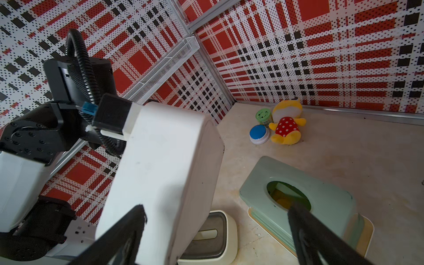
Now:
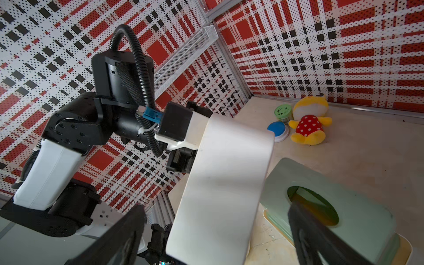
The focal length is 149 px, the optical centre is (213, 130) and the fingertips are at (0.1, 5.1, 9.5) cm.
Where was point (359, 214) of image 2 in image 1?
[327, 199]
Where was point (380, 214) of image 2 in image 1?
[342, 197]
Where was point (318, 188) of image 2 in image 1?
[294, 181]
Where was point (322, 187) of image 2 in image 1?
[296, 179]
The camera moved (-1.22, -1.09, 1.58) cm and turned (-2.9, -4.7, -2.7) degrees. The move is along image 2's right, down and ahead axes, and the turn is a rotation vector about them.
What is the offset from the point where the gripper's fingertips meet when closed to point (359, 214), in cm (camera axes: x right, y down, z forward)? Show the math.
In image 1: (327, 199)
Lens distortion: small
Corrected for the turn = (327, 199) rotated by (2.9, 4.7, 2.7) degrees = (341, 200)
Shift in x = 341 - 359 = -18 px
Pixels from centre = 341 - 213 = 128 px
Depth = (focal length * move right - pixels from centre * move ahead) / shift = (149 * (-1.22) - 128 * 1.58) / (-18) = (-181.78 - 202.24) / (-18) = -384.02 / (-18) = 21.3 cm
Right of the camera: about 21.1 cm
Down from the camera: about 11.3 cm
Offset = (right, down, depth) - fingertips = (21.1, 11.3, 21.3) - (0.1, 5.1, 9.5) = (21.0, 6.2, 11.8) cm
Would the fingertips close on that exact spot? no
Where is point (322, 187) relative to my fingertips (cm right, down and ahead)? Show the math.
In image 1: (296, 179)
Lens distortion: small
Corrected for the turn = (296, 179) rotated by (2.9, 4.7, 2.7) degrees = (309, 177)
Shift in x = 309 - 322 = -13 px
Pixels from centre = 309 - 213 = 96 px
Depth = (focal length * move right - pixels from centre * move ahead) / shift = (149 * (-1.22) - 96 * 1.58) / (-13) = (-181.78 - 151.68) / (-13) = -333.46 / (-13) = 25.7 cm
Right of the camera: about 18.9 cm
Down from the camera: about 9.2 cm
Offset = (right, down, depth) - fingertips = (18.9, 9.2, 25.7) - (0.1, 5.1, 9.5) = (18.8, 4.1, 16.2) cm
Would the fingertips close on that exact spot? no
